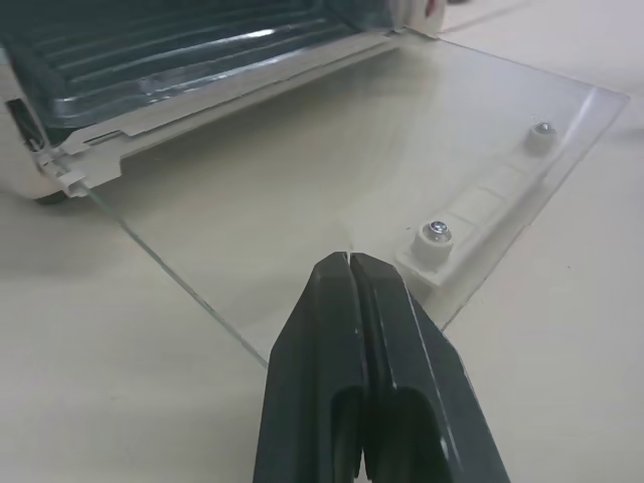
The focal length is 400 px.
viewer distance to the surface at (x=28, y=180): 0.160 metres
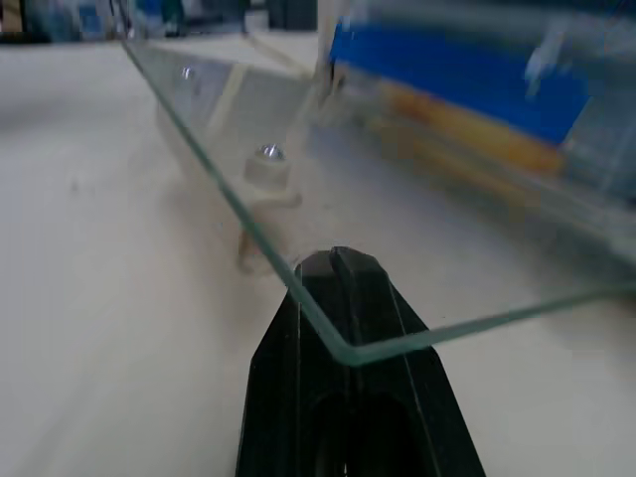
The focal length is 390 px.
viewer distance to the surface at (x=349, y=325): 0.066 metres
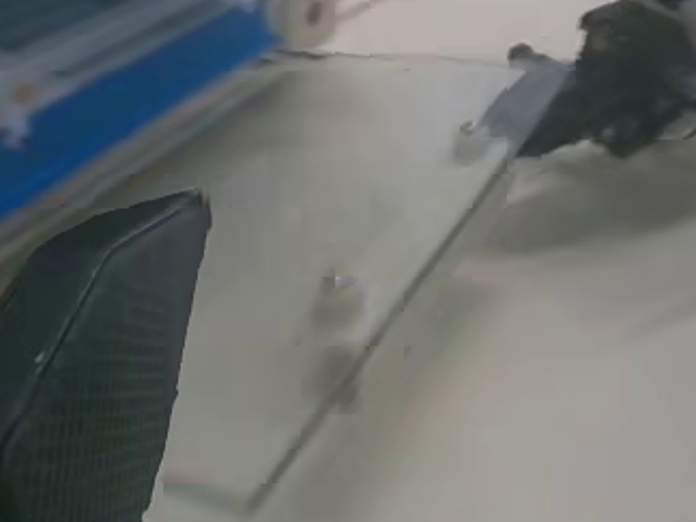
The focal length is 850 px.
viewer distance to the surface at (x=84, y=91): 0.266 metres
